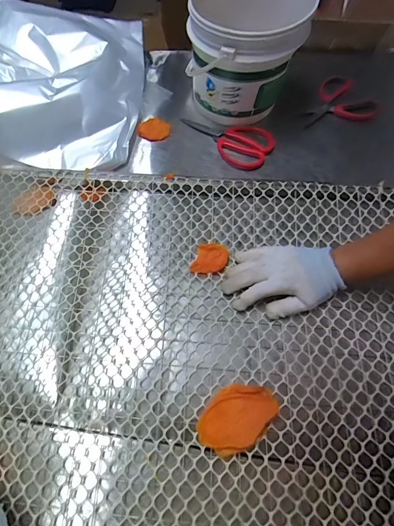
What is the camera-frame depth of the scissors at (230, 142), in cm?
59.7
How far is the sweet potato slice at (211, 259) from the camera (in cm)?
49.9
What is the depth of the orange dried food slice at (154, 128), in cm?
61.4
